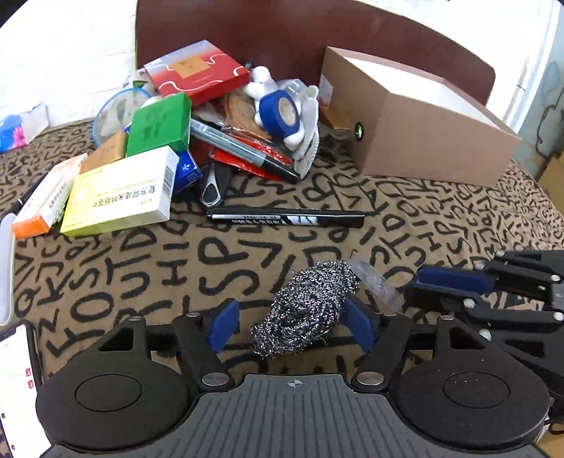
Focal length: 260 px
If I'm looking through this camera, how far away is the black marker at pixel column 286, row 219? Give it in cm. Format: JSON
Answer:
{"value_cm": 23.5}
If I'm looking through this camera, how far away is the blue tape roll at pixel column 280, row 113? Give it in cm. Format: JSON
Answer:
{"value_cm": 26.8}
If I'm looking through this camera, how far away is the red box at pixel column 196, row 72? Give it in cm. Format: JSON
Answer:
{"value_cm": 25.7}
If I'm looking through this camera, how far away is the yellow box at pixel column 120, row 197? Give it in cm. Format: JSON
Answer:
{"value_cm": 18.3}
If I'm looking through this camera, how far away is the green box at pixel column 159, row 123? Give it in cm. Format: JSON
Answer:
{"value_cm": 20.5}
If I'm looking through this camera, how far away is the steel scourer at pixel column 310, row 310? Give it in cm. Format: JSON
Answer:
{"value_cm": 13.7}
